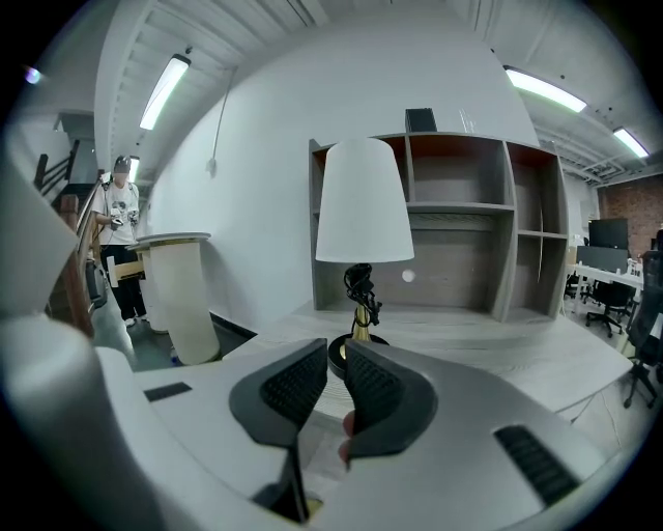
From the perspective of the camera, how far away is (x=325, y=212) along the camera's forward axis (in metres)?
0.210

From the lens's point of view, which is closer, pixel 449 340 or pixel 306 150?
pixel 449 340

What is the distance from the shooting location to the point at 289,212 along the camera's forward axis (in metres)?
0.689

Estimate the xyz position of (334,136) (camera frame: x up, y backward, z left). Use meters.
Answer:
(0.539, -0.557, -0.002)

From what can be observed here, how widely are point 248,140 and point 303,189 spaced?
1.946 ft

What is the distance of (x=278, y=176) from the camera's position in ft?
2.266

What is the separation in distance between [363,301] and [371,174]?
0.188 metres

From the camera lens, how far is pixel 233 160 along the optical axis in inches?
31.94

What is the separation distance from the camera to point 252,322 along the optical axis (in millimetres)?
900

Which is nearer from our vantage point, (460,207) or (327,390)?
(327,390)

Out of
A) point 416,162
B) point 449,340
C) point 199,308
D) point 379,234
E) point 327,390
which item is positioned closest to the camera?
point 379,234

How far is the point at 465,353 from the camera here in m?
0.249

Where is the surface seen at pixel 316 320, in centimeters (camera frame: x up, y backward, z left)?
(-17.0, -44.4, 5.1)

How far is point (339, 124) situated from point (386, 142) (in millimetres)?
309

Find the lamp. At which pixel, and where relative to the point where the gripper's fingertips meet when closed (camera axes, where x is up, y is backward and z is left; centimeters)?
(364, 202), offset (12.5, -7.0, -4.3)

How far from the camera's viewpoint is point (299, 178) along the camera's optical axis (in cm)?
64.7

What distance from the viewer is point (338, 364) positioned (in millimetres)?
244

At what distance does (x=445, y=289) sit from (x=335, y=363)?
463 mm
